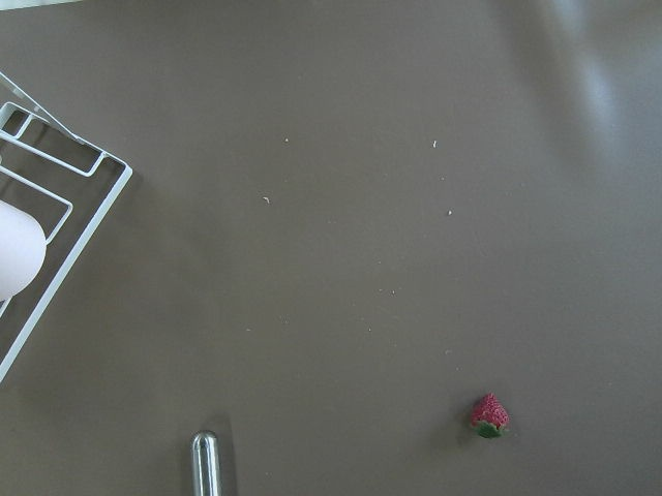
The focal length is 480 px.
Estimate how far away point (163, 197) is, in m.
0.451
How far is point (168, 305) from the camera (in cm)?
43.5
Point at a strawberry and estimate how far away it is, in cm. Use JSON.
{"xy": [490, 419], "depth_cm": 41.4}
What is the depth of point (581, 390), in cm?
44.9
